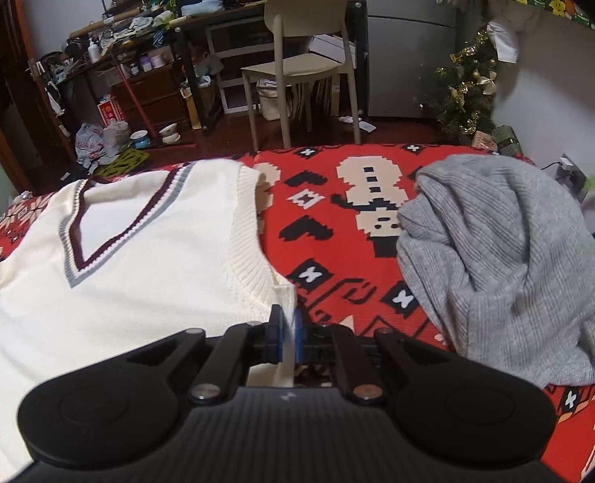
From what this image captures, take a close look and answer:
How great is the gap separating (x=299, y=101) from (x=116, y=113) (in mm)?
1307

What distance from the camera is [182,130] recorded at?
1614mm

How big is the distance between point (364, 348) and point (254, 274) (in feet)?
0.381

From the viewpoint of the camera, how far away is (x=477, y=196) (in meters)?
0.140

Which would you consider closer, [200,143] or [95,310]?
[95,310]

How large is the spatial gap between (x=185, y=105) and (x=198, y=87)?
0.758 ft

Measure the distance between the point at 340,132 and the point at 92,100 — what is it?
2.089 m

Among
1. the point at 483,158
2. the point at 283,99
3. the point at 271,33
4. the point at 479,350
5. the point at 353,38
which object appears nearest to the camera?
the point at 479,350

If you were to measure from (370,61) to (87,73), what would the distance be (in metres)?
2.173

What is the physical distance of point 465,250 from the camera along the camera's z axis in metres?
0.145

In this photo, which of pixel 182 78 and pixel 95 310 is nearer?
pixel 95 310

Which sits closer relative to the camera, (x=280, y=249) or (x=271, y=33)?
(x=280, y=249)

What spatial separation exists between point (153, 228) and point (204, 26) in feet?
5.607

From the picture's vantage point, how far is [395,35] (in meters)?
1.013

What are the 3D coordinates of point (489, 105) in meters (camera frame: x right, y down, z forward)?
(0.966, -0.662, 0.927)

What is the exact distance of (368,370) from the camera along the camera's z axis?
0.064 metres

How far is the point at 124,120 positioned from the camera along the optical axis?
1.552 m

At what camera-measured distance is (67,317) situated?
0.601ft

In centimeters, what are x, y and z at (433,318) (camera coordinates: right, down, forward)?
(9.5, 4.9, 15.7)

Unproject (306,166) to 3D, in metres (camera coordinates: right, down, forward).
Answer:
(0.022, -0.085, 0.293)

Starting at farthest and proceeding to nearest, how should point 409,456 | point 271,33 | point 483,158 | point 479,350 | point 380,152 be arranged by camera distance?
point 271,33
point 380,152
point 483,158
point 479,350
point 409,456

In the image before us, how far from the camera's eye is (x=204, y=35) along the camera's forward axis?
131.5 centimetres

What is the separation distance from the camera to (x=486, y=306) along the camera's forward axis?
11.1 cm
